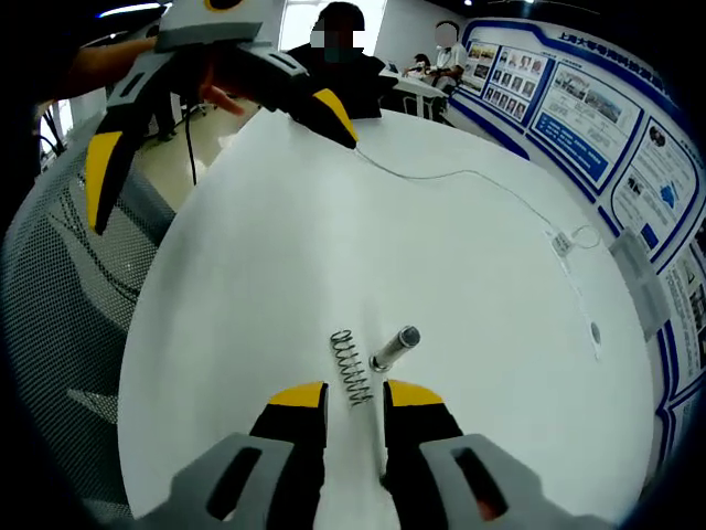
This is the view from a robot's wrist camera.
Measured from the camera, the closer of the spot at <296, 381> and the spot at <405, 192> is the spot at <296, 381>.
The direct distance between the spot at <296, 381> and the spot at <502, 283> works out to 0.233 meters.
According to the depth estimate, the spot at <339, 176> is 0.288 meters from the camera.
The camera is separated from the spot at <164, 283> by 0.157 meters.
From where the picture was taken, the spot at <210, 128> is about 2.052 meters away.
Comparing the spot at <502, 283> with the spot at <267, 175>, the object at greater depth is the spot at <267, 175>.
